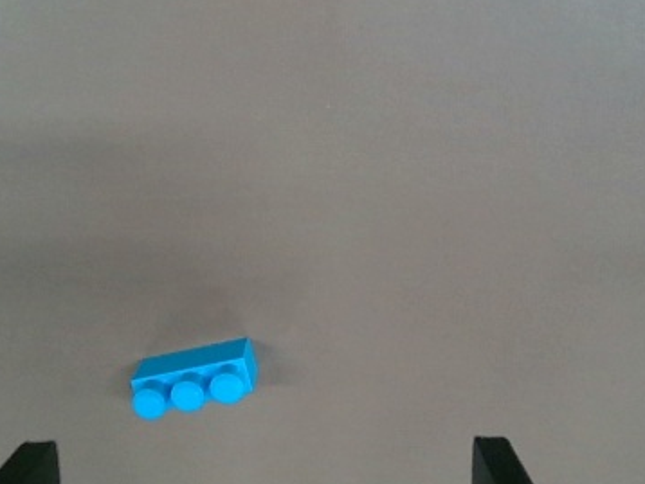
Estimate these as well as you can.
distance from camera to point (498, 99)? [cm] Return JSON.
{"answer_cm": 53.7}
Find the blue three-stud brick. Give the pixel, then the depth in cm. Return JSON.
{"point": [195, 378], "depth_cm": 57.5}
